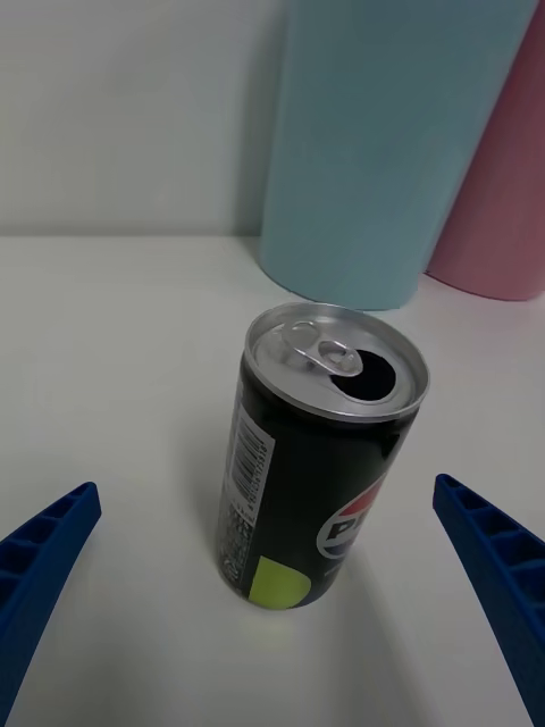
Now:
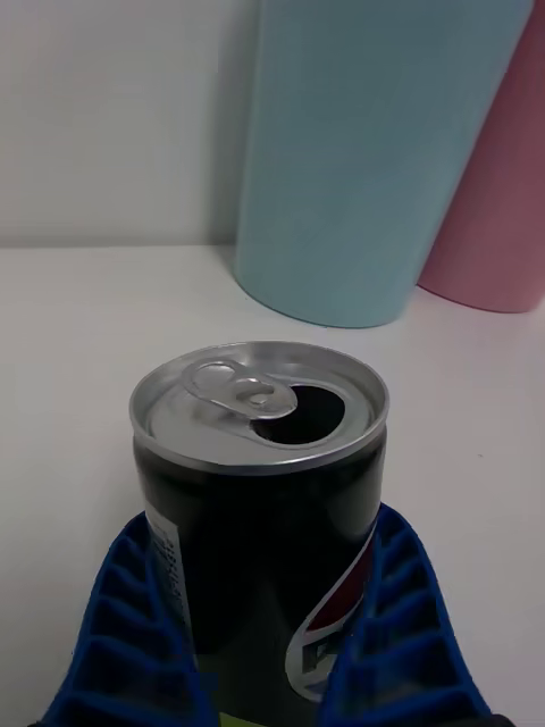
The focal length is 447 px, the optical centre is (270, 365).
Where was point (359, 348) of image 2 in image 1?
hidden
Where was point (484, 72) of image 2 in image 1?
[483, 79]
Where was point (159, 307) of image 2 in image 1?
[191, 287]
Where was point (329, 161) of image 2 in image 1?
[345, 158]
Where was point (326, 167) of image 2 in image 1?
[342, 163]
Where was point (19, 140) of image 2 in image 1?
[72, 139]
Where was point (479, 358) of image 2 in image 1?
[481, 339]
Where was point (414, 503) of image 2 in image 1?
[413, 451]
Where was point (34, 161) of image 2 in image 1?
[84, 158]
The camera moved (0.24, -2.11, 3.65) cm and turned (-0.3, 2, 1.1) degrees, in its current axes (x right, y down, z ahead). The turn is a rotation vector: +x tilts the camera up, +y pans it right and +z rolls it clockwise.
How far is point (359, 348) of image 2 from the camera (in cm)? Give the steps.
Match in image 1: hidden, so can't triangulate
Estimated depth ≈ 31.6 cm
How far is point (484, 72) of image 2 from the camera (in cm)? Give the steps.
Match in image 1: (483, 79)
Lens distortion: small
With the camera's turn undone = (483, 79) rotated by (0.3, -2, -1.1) degrees = (459, 76)
Disparity in x = 459 - 484 = -25 px
Pixels from centre = 459 - 270 = 189 px
Depth = (focal length * move right - pixels from centre * move ahead) / disparity = (447 * 0.24 - 189 * 3.65) / (-25) = (107.28 - 689.85) / (-25) = -582.57 / (-25) = 23.3 cm
